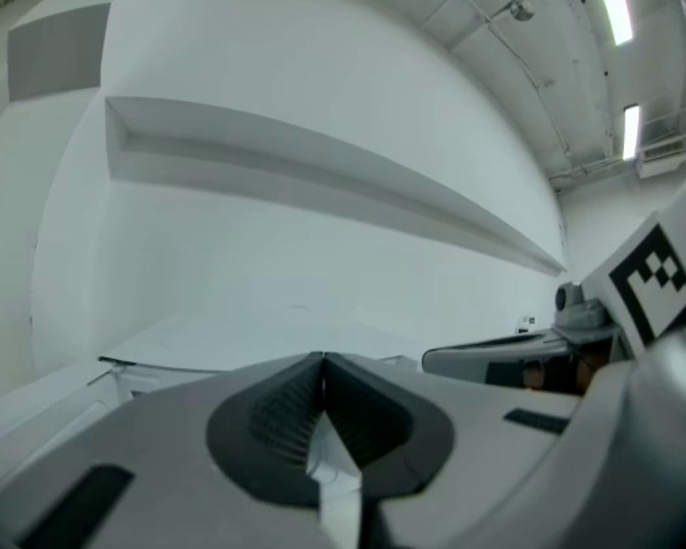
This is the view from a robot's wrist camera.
Of the spot at pixel (285, 197) and the spot at pixel (453, 138), the one in front from the camera's view is the spot at pixel (285, 197).
The camera's distance to the spot at pixel (387, 149) comes out to 54.2 centimeters.
From where the picture was taken, the spot at pixel (364, 213) is about 68.5 centimeters away.
The segment joining the spot at pixel (493, 208) and the spot at pixel (174, 294) has a length of 132.7 centimeters.
Relative to the camera, the spot at pixel (493, 208) sits at a depth of 88.0 centimeters.
Measured point to point, the spot at pixel (364, 213) and the spot at pixel (309, 84) are 44.5 centimeters apart.
